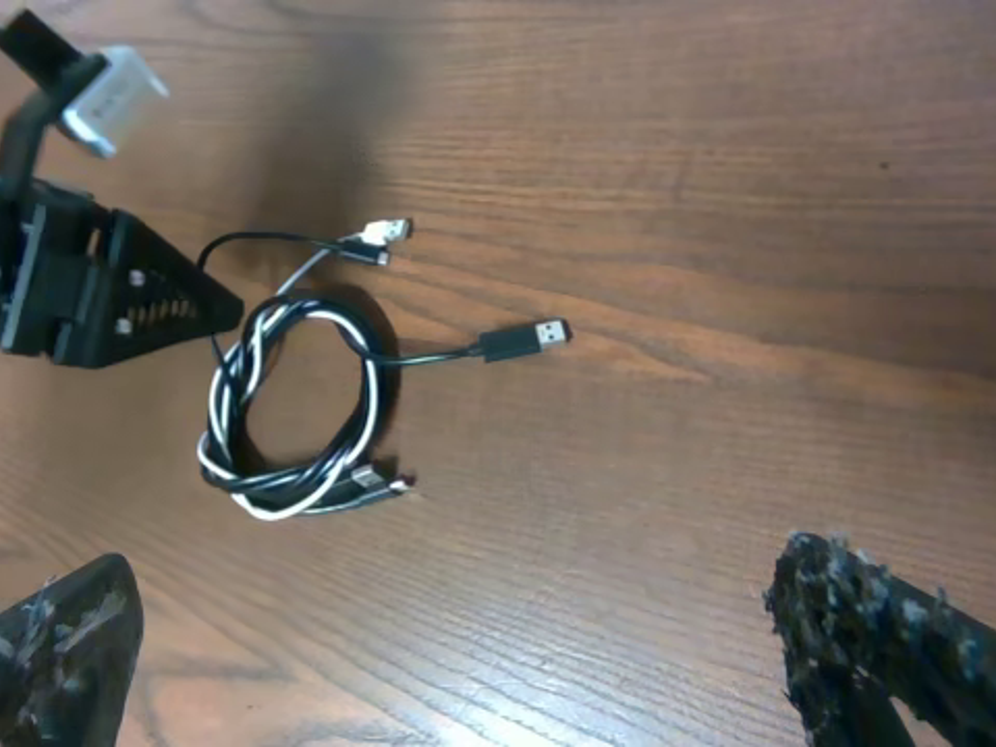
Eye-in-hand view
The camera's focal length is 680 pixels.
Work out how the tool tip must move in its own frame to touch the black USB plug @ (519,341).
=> right 1.5in / down 2.0in / forward 9.1in
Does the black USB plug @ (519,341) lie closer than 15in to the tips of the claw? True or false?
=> true
